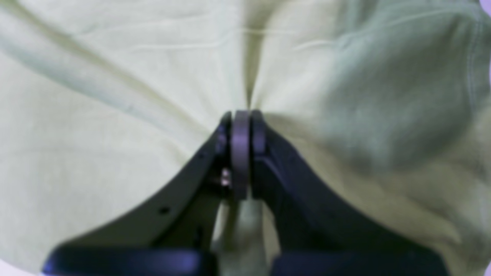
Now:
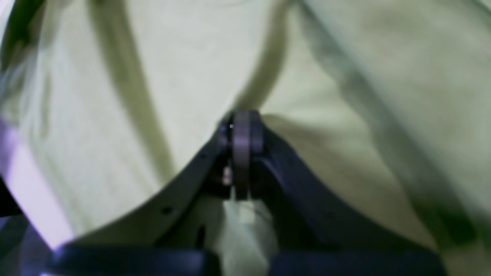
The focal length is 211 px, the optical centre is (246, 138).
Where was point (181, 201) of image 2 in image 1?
on the gripper
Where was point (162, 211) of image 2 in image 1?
on the gripper
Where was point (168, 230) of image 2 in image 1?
on the gripper
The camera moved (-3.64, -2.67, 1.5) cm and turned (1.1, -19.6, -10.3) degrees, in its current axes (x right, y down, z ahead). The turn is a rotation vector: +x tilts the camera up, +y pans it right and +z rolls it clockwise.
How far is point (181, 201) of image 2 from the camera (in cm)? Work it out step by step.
Match in image 1: it moves with the camera, so can't triangulate
Depth by eye ≈ 6.2 cm
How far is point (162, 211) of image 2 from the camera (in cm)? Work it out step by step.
Match in image 1: it moves with the camera, so can't triangulate
Depth by eye ≈ 5.9 cm
